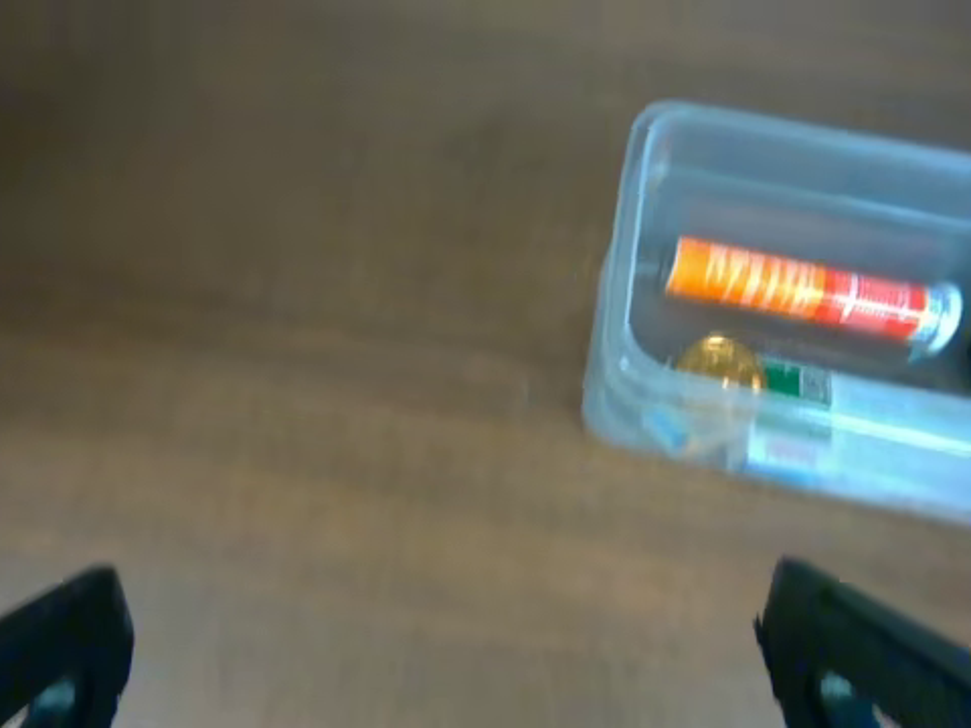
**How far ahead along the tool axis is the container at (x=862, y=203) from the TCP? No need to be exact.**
0.23 m

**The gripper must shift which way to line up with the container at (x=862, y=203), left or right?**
right

